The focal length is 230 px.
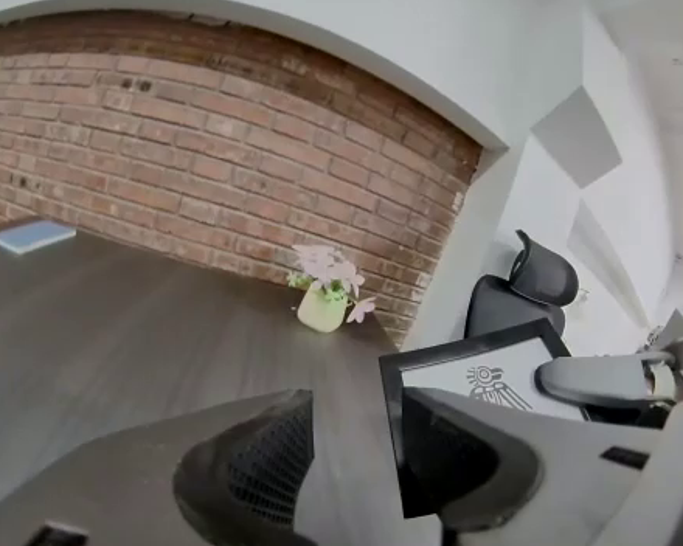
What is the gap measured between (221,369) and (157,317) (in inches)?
6.65

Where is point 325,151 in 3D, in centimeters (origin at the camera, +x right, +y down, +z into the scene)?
(-5.0, -35.1, 62.9)

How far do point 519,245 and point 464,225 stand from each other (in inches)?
7.65

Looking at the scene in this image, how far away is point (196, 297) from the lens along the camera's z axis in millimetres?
479

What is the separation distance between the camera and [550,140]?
0.530 m

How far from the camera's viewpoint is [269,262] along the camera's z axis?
0.690m

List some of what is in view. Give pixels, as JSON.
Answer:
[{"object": "white printed sheet", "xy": [483, 382]}]

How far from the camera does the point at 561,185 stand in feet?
2.003

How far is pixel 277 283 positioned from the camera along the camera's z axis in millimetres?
713

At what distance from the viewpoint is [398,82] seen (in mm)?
537

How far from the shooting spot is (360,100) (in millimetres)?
598

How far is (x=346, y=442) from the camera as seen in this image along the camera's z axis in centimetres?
27.2

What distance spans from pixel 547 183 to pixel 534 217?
134 millimetres

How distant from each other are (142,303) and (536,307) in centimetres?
97.9

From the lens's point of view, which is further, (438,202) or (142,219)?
(438,202)

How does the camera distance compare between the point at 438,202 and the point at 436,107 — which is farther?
the point at 438,202

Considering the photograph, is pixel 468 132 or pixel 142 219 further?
pixel 468 132

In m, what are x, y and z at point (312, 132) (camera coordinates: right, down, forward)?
(-0.085, -0.399, 0.606)
